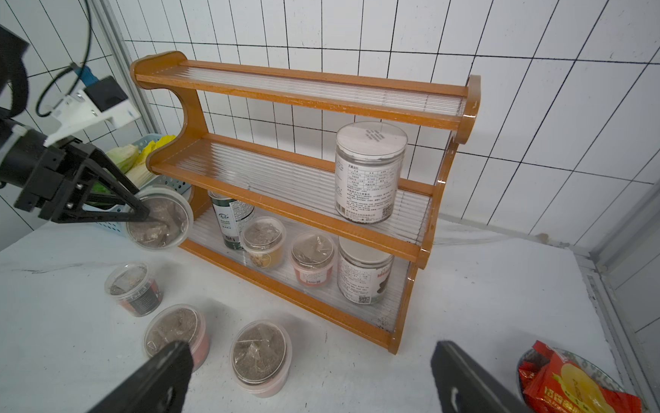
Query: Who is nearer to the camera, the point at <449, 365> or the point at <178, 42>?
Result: The point at <449, 365>
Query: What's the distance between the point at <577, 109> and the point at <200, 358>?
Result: Approx. 67.4 centimetres
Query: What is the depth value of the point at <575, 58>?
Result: Approx. 40.2 centimetres
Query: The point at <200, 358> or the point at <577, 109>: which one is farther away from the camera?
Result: The point at <577, 109>
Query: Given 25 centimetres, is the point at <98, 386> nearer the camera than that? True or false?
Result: False
